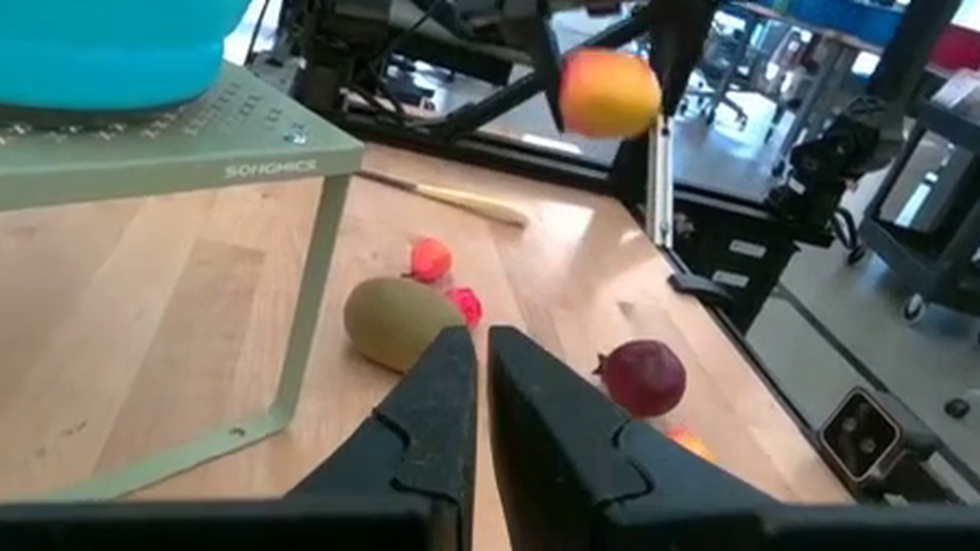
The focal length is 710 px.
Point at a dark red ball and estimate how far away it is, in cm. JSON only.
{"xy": [639, 371], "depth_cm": 42.0}
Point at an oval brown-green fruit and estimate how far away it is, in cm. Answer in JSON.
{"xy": [397, 314], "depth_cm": 40.2}
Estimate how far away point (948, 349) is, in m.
3.109
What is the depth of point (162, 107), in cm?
24.3
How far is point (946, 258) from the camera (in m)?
3.257
